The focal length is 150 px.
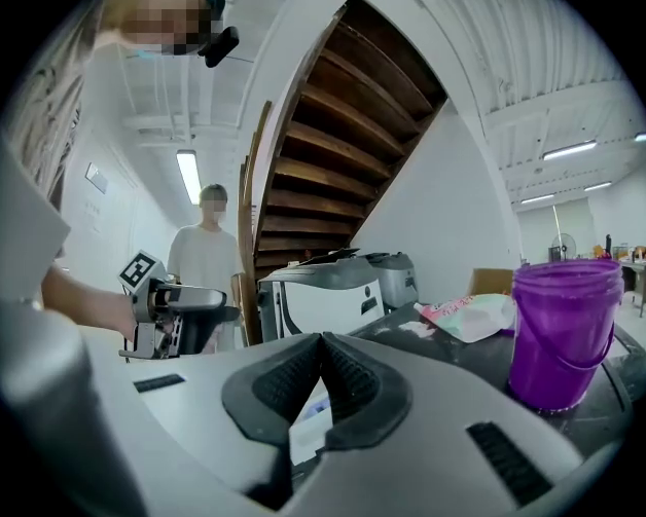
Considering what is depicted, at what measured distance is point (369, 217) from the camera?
1.736m

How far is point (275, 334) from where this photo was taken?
0.753m

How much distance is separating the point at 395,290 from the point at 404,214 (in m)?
0.803

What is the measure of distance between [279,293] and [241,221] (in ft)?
3.730

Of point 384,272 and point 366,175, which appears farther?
point 366,175

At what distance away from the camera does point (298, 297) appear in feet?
2.096

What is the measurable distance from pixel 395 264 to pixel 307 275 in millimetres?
779

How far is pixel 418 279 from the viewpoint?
1.311 meters

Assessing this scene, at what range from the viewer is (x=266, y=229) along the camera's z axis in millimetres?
1367

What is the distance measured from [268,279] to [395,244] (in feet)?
4.163

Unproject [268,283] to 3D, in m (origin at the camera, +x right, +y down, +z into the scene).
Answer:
(-0.293, 0.134, 0.807)

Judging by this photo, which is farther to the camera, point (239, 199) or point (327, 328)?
point (239, 199)

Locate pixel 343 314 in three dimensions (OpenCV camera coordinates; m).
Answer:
(0.080, 0.222, 0.593)

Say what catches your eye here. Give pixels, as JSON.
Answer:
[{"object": "drawer", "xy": [310, 421]}]

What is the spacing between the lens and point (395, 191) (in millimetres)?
1451

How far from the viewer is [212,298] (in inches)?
6.67

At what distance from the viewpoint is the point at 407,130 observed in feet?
3.572

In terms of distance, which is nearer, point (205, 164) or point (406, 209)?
point (406, 209)
